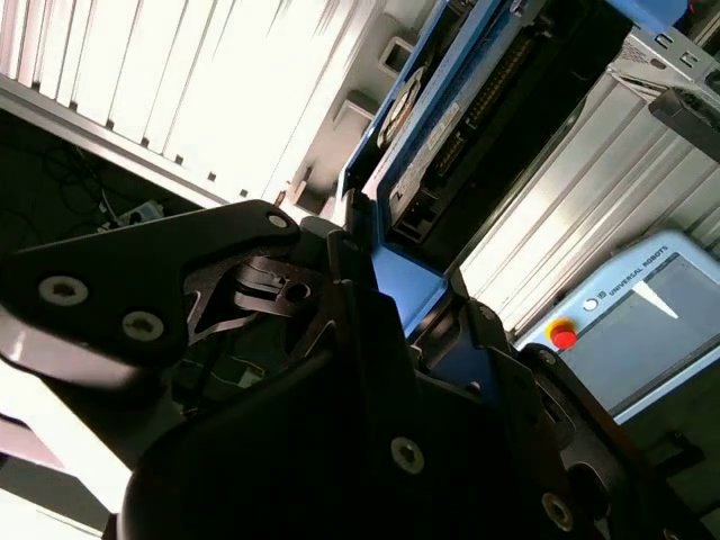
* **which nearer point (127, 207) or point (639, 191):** point (639, 191)
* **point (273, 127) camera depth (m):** 0.479
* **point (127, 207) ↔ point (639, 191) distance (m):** 1.423
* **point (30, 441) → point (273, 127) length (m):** 0.443
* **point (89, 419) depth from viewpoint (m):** 0.063
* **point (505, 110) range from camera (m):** 0.120
